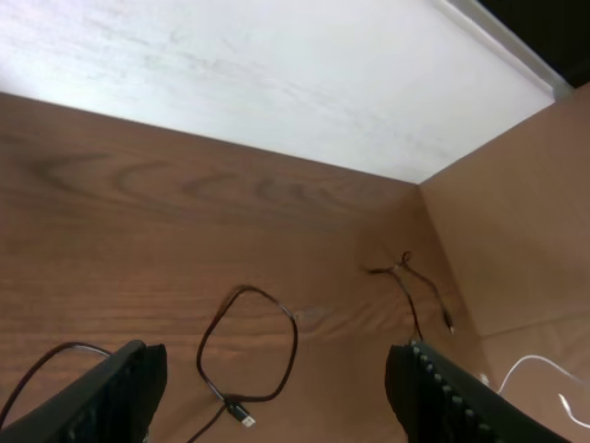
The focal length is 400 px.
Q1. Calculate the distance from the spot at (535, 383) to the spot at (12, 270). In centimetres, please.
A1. Around 96.7cm, point to point.

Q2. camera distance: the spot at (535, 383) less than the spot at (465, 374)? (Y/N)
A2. N

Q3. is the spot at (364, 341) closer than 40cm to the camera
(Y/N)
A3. N

